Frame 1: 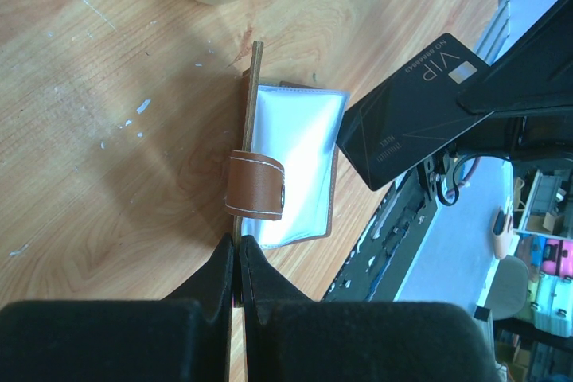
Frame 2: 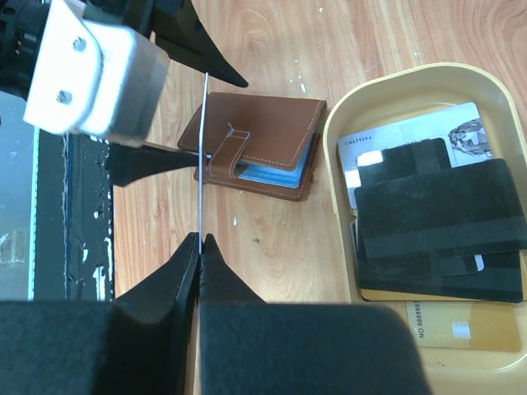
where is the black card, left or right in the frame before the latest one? right
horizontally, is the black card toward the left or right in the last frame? right
